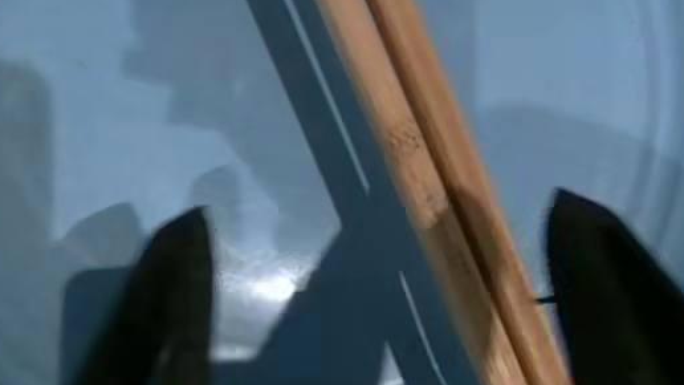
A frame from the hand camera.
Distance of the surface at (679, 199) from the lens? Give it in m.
0.184 m
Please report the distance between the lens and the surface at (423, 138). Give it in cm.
14.6 cm
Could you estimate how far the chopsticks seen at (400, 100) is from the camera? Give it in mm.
144 mm
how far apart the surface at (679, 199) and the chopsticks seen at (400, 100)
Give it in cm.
7.6 cm
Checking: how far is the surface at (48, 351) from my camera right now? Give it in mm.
154 mm
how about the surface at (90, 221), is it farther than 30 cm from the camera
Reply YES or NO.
NO
